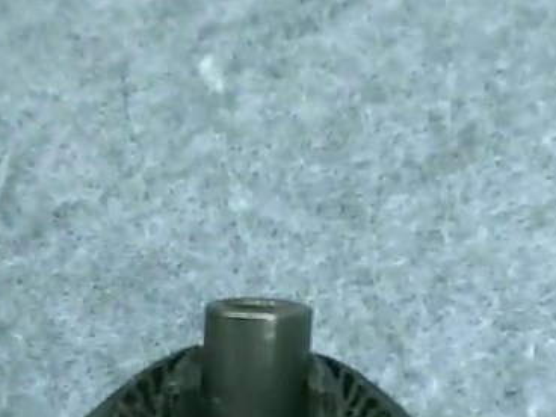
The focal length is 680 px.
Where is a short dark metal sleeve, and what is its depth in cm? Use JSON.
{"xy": [254, 337], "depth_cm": 11.2}
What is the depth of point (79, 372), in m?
0.162
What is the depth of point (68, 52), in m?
0.165
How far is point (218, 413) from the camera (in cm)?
11.4
